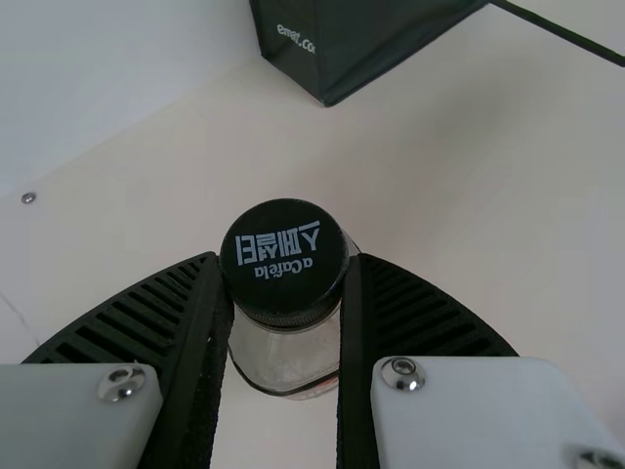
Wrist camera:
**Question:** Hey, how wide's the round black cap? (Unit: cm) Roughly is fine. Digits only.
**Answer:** 4

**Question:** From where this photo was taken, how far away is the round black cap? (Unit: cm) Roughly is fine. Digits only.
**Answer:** 12

